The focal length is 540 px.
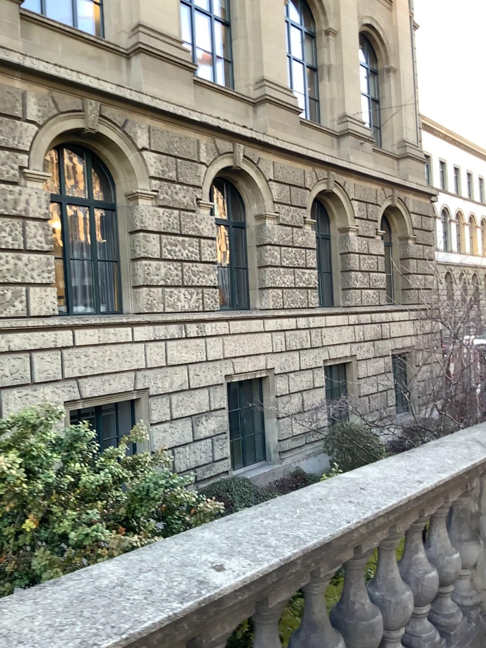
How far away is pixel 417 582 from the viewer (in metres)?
2.40

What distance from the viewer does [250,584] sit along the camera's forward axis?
1407 millimetres

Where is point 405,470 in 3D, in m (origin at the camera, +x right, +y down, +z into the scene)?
(0.67, 0.64, 2.21)

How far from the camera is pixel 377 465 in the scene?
2.35 m

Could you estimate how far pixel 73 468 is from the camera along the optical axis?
2.19 m

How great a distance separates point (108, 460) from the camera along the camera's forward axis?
7.84 feet

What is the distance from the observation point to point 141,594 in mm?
1190

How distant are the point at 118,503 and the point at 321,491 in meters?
0.90

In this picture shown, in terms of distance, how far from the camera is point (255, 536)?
4.94ft

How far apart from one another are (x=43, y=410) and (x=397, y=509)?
147cm

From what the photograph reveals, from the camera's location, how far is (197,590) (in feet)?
4.05

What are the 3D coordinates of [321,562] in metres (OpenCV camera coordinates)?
(0.26, 0.80, 1.74)

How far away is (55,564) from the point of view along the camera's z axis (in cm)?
195

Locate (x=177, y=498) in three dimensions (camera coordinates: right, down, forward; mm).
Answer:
(-295, 829, 2443)

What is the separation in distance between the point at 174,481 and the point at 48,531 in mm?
620
